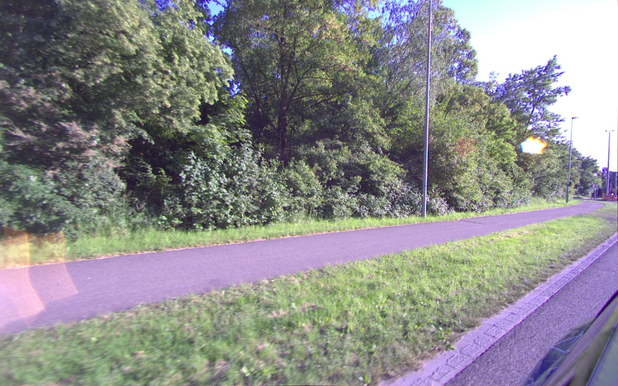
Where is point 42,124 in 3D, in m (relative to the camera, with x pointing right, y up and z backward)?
(-5.72, 1.37, -6.96)

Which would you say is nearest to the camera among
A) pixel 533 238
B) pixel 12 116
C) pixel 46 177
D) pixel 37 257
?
pixel 37 257

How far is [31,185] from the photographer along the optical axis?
21.5 feet

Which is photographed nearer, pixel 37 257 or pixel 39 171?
pixel 37 257

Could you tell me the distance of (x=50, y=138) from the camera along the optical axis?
7202 mm

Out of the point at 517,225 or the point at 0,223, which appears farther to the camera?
the point at 517,225

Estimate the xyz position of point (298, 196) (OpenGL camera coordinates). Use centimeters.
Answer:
(-23, -25, -1199)

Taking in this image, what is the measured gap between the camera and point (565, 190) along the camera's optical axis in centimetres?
3802

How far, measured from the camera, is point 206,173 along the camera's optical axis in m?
9.26

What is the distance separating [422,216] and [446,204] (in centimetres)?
257

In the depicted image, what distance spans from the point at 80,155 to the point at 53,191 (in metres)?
1.07

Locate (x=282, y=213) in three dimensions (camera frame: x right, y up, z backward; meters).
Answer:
(-0.71, -0.73, -9.92)

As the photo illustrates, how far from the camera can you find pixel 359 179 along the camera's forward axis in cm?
1249

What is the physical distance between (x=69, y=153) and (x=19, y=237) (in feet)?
6.54

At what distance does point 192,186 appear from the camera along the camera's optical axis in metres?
8.86

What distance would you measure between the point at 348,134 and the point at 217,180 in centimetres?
749

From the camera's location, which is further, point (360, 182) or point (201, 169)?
point (360, 182)

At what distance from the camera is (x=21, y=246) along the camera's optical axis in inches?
242

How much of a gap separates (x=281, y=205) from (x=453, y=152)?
11.1m

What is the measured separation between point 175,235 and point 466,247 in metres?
7.38

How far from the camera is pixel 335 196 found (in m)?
11.9

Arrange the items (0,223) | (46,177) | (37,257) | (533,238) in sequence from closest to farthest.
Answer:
(37,257)
(0,223)
(46,177)
(533,238)

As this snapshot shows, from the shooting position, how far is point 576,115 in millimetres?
37491
